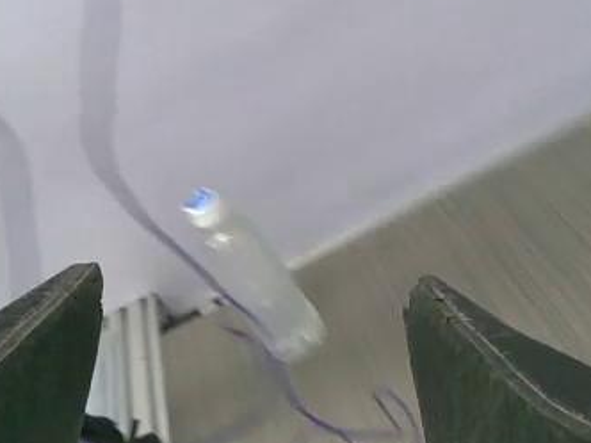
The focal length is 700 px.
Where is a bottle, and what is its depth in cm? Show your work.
Pixel: (248, 269)
Opposite edges: (228, 290), (275, 255)
Span in pixels = sqrt((275 - 228)^2 + (290 - 255)^2) = 59 px
Actual span: about 5.6 cm
Distance from the camera = focal length * actual span / span in pixels = 700 * 5.6 / 59 = 66.4 cm
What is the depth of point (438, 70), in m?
0.795
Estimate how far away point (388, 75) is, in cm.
78.7
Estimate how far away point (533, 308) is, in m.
0.643
